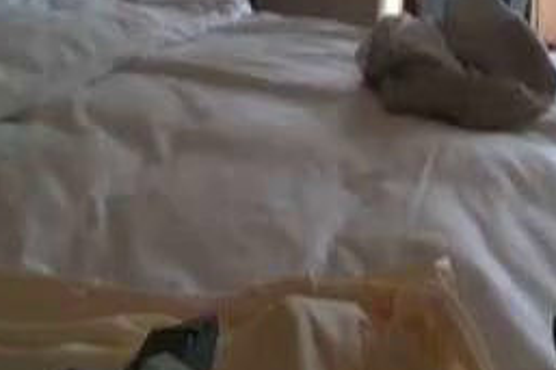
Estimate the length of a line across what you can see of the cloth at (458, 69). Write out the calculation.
Real size ≈ 28.7 cm
Endpoints: (383, 102), (537, 36)
Apparent size = √((537 − 383)² + (102 − 36)²) = 168 px
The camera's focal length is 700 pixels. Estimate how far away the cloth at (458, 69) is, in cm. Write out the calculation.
Depth = focal length × real size ÷ apparent size = 700 × 28.7 ÷ 168 = 119.6 cm
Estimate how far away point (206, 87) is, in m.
1.235
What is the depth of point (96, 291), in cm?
59.9
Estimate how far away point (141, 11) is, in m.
1.487
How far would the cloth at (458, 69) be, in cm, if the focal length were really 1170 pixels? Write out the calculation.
Depth = focal length × real size ÷ apparent size = 1170 × 28.7 ÷ 168 = 199.9 cm
